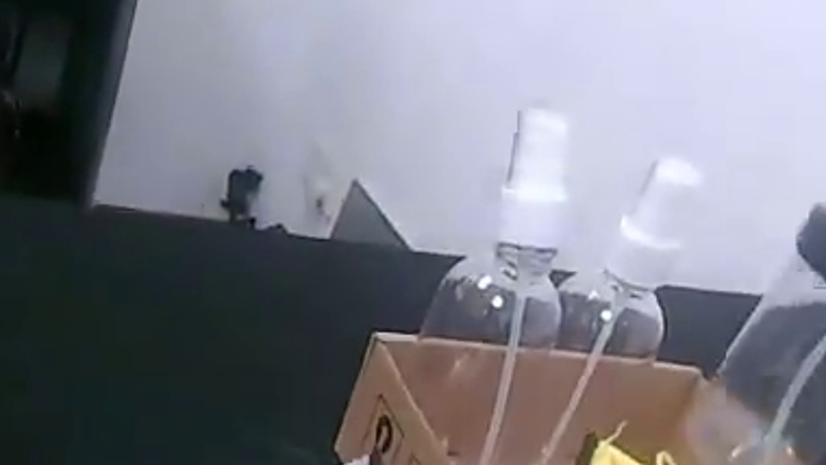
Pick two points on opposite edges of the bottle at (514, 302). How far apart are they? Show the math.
Physical size ≈ 4.1 cm
Endpoints: (448, 271), (560, 324)
Apparent size = √((560 − 448)² + (324 − 271)²) = 124 px
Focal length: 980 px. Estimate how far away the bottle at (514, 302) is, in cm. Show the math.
Depth = focal length × physical size / apparent size = 980 × 4.1 / 124 = 32.4 cm
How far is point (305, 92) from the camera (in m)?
1.468
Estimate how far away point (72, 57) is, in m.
1.440
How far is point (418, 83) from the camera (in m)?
1.249
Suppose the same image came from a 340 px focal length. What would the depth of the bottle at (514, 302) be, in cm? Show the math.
Depth = focal length × physical size / apparent size = 340 × 4.1 / 124 = 11.2 cm
